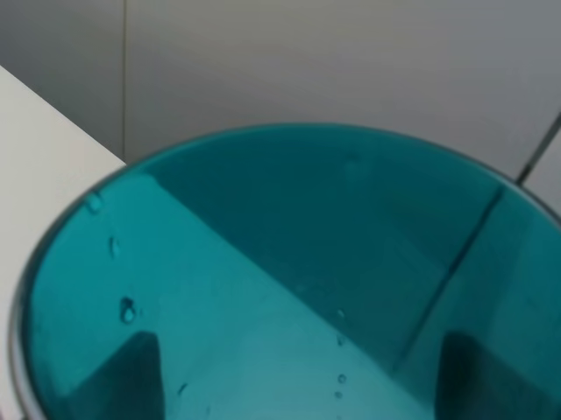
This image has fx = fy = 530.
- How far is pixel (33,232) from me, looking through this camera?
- Roughly 33 cm
